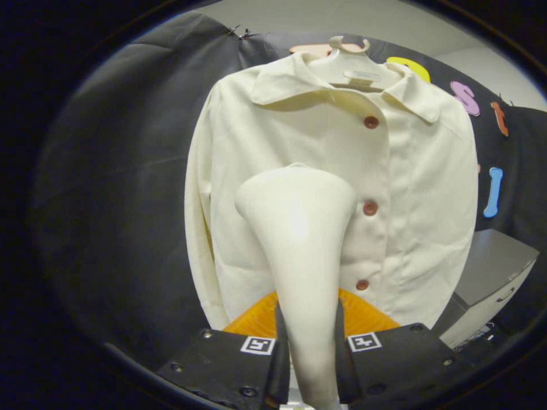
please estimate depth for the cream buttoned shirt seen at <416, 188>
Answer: 151 mm
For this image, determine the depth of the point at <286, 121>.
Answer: 170 mm
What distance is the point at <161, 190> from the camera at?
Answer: 341 mm
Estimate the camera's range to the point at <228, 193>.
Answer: 192 mm
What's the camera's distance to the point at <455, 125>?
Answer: 127 mm
